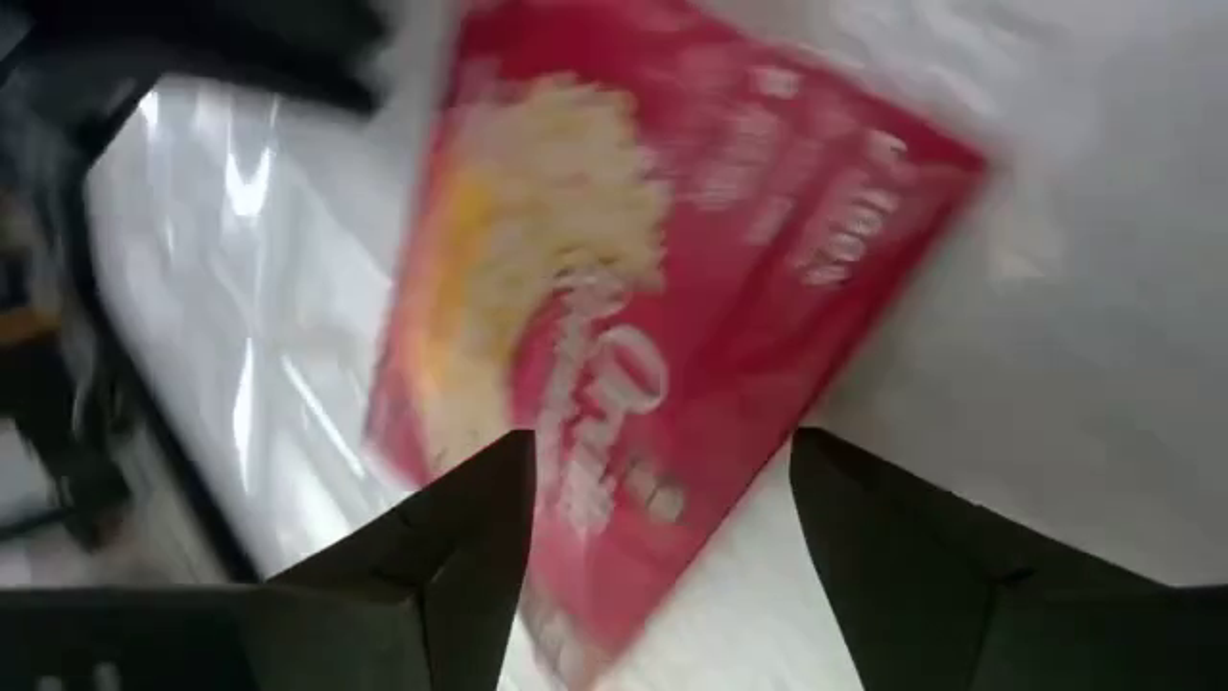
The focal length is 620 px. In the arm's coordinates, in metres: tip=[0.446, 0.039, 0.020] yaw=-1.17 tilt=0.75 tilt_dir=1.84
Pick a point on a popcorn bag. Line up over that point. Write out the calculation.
Popcorn bag: pixel (634, 329)
Where the gripper would land: (703, 446)
Gap right in the image ~ -0.014 m
Gap up in the image ~ 0.021 m
Image right, in the arm's axes = (cos(yaw), sin(yaw)) = (cos(-1.17), sin(-1.17)) = (0.390, -0.921)
Image up, in the arm's axes = (-sin(yaw), cos(yaw)) = (0.921, 0.390)
Move = gap right * image right + gap up * image up = -0.014 * (0.390, -0.921) + 0.021 * (0.921, 0.390) = (0.014, 0.021) m
New position = tip + move = (0.446, 0.039) + (0.014, 0.021) = (0.460, 0.060) m
Length of the move = sqrt(0.014**2 + 0.021**2) = 0.025 m
Lined up already (within 0.02 m)? 0.025 >= 0.02, so no
